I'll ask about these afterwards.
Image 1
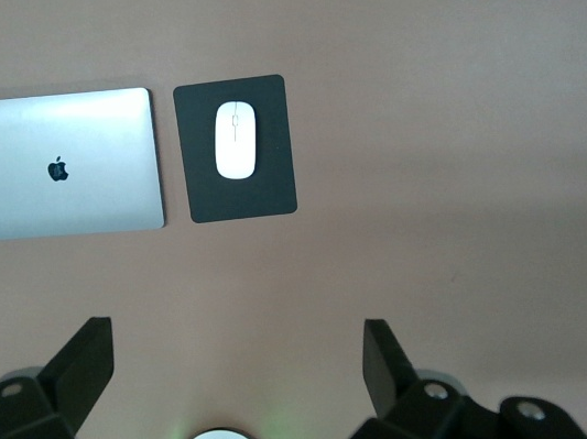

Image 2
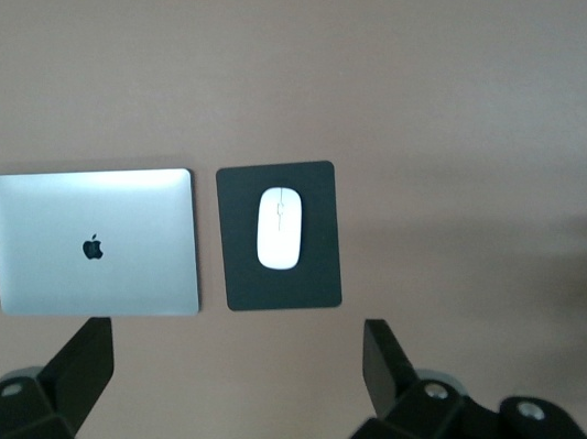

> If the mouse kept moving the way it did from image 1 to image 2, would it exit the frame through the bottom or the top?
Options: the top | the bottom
the bottom
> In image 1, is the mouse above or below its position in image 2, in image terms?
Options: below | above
above
